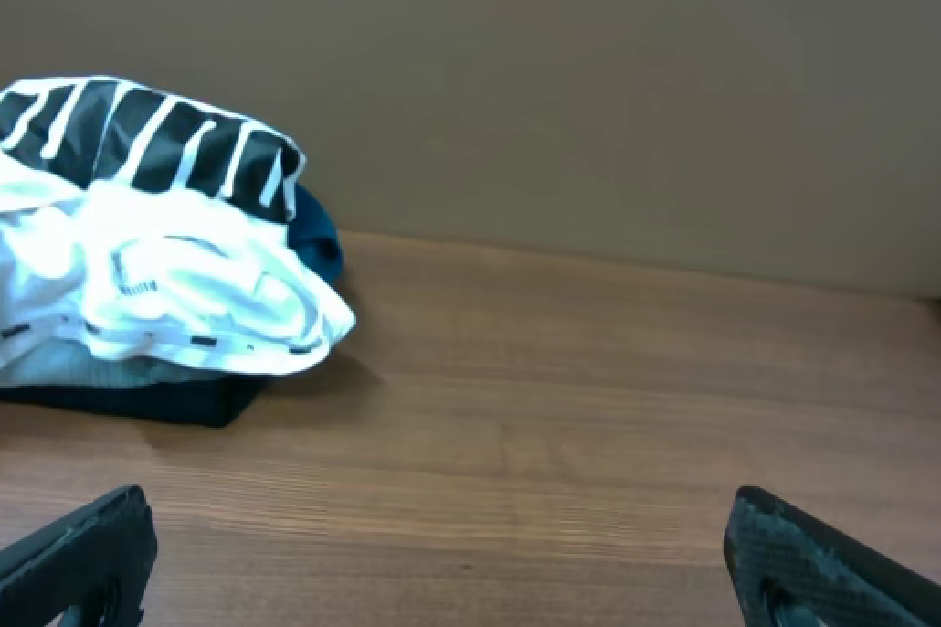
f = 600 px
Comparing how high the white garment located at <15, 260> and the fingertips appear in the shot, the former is higher.
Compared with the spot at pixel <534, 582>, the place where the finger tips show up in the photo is higher.
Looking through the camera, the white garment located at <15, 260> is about 28 cm away.
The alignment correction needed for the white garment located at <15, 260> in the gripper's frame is 21 cm left and 3 cm down.
